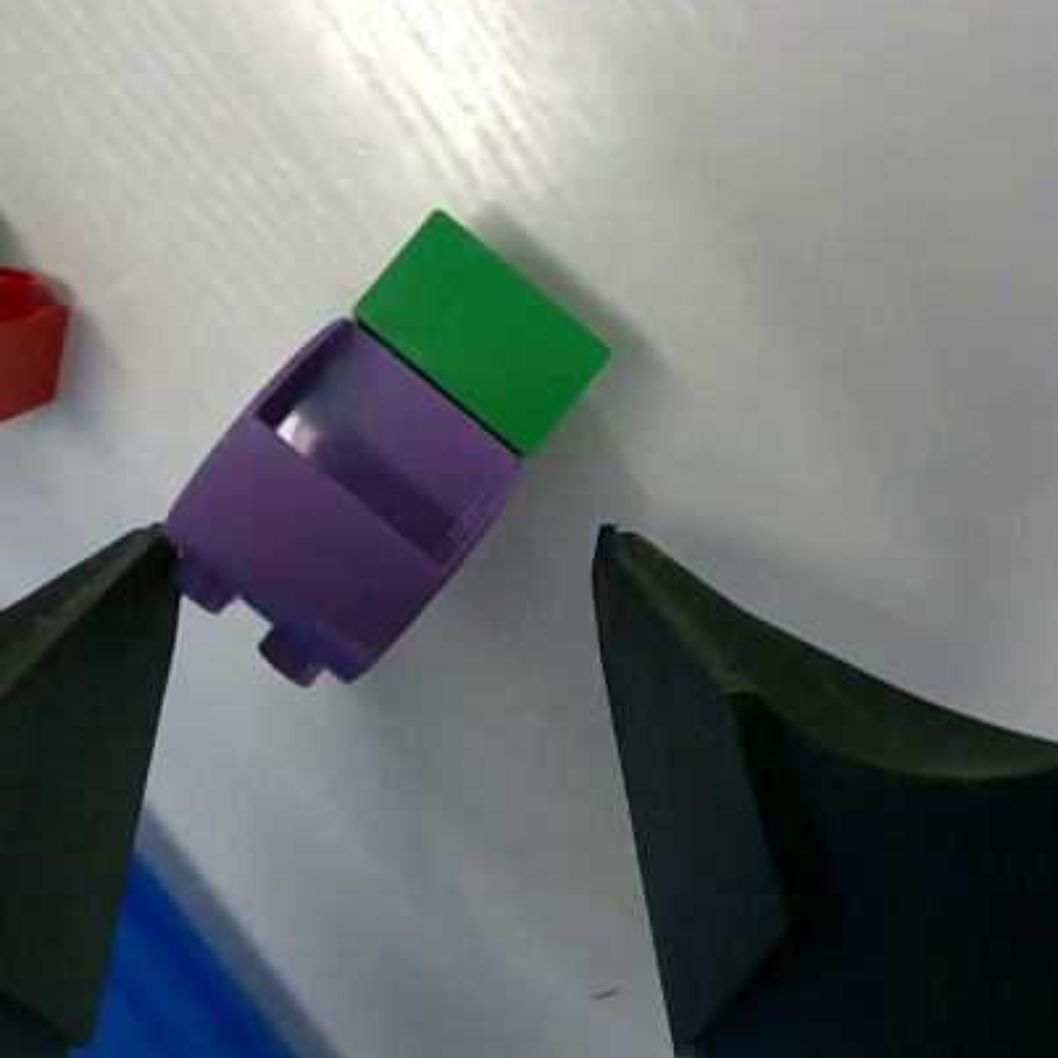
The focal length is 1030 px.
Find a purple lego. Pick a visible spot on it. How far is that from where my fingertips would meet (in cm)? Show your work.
Where the fingertips would meet: pixel (384, 561), depth ≈ 14.9 cm
Purple lego: pixel (343, 498), depth ≈ 13.7 cm
Ahead = object depth - fingertip depth = 13.7 - 14.9 = -1.2 cm
Right of the fingertips ≈ -0.5 cm
Down from the fingertips ≈ -1.0 cm
Straight-line distance = √(ahead² + right² + down²) = √((-1.2)² + (-0.5)² + (-1.0)²) = 1.6 cm
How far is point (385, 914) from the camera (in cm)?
20.9
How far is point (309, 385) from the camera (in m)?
0.143
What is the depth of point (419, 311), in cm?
14.3
